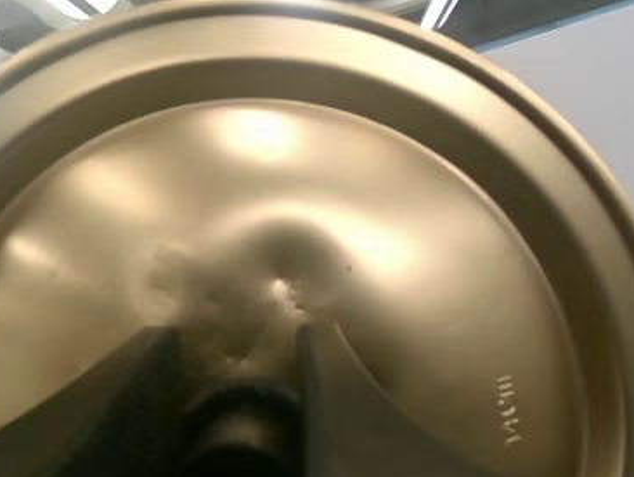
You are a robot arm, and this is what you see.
2.5 inches — is the gold lid at [451, 228] closer than that to the camera? Yes or no?

no

How much distance lies between the gold lid at [451, 228] and the spot at pixel [283, 264], point to point, in inches?

1.4 inches

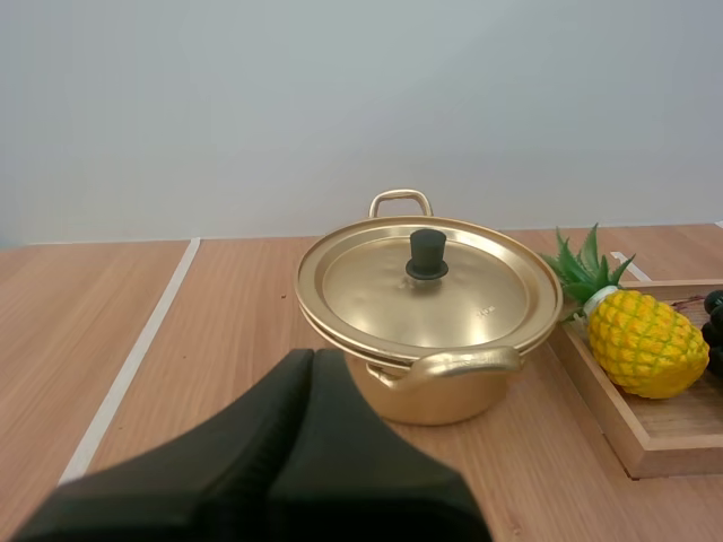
8 inches — is the spot at pixel [306, 127] closer than that to the camera? Yes or no?

no

How much distance lies between the spot at pixel [536, 308] and the black knob at [426, 252], point to point, in inches?

2.9 inches

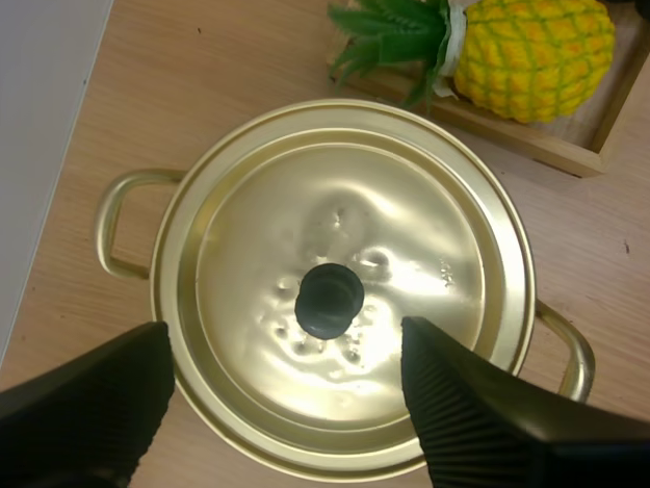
10 inches — is the black knob at [330, 301] closer than that to the camera? Yes or no?

yes

How much distance lies between the black knob at [330, 301] and the spot at pixel [10, 105], point to point, in inches?

8.1 inches

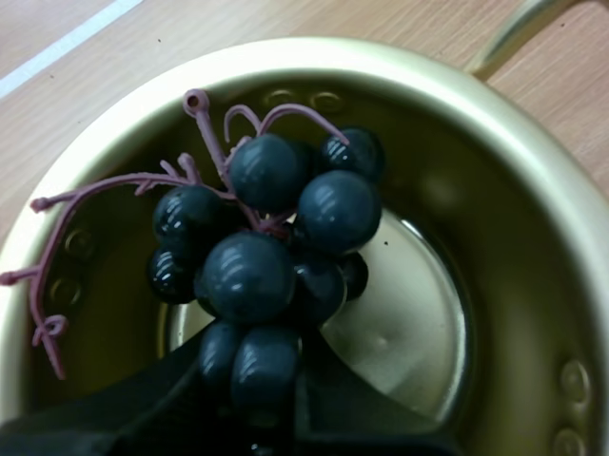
3 inches — is the spot at pixel [45, 302] closer than that to the camera? Yes or no?

no

How much distance lies between the spot at pixel [45, 302] and the spot at pixel [365, 20], point to point, in inches?

7.5 inches

